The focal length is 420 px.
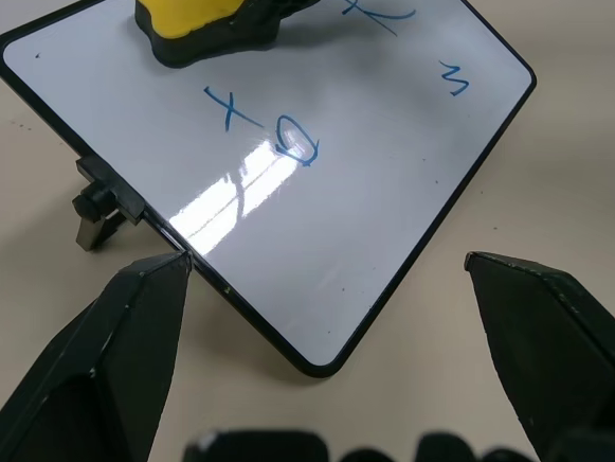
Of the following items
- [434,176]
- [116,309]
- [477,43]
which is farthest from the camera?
[477,43]

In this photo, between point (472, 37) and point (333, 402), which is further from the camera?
point (472, 37)

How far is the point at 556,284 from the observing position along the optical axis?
0.074m

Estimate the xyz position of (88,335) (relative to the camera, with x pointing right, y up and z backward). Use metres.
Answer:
(-0.034, -0.016, -0.062)

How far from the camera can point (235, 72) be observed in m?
0.204

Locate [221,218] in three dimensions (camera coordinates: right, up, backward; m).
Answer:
(-0.037, 0.005, -0.177)

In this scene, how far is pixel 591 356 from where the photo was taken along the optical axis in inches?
2.52

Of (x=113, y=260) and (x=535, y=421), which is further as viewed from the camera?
(x=113, y=260)

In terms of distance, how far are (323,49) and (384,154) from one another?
69 millimetres

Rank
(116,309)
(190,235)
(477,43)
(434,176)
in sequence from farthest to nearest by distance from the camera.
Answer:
(477,43) > (434,176) > (190,235) > (116,309)

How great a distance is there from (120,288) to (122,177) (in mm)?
107

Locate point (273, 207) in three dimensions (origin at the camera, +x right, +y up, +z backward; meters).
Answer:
(-0.016, 0.011, -0.189)

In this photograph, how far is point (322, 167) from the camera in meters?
0.207

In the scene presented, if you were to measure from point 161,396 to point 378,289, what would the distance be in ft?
0.430

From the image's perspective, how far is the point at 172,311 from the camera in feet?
0.287

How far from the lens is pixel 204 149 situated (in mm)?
184

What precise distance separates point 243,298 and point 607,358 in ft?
0.423

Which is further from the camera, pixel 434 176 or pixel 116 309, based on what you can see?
pixel 434 176

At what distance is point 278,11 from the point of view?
201 mm

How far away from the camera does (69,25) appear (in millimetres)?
175

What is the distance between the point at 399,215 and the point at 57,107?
0.163 meters

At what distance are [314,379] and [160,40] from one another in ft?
0.544

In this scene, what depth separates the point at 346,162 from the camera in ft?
0.703
